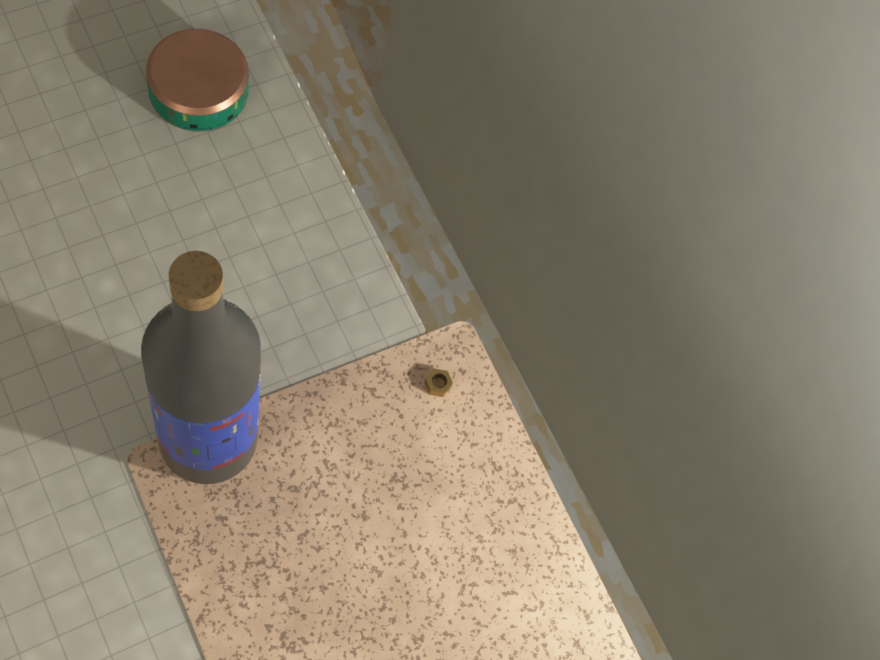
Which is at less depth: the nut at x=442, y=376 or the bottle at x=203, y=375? the bottle
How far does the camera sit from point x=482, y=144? 1784 mm
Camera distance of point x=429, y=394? 1048 mm
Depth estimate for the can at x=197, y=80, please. 1090 mm
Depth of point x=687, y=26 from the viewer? 1215 mm
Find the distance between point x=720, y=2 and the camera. 1151 mm
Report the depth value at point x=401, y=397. 1045 mm
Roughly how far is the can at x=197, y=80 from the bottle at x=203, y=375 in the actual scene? 373 mm
